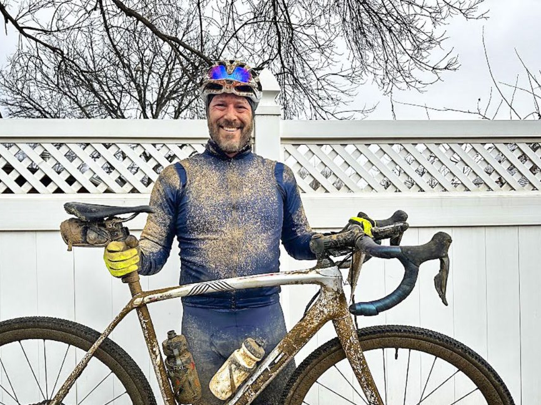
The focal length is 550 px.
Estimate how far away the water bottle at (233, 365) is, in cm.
191.2
